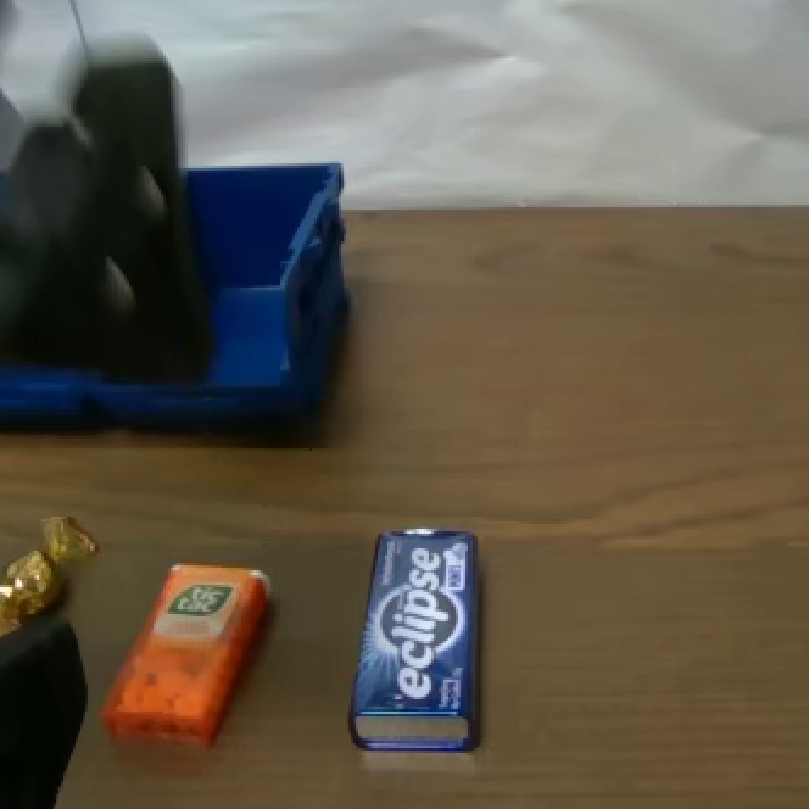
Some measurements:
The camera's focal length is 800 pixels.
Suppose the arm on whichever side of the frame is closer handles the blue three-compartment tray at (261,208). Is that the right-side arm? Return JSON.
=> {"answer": "no"}
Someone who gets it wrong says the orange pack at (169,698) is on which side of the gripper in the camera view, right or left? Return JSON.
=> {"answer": "right"}
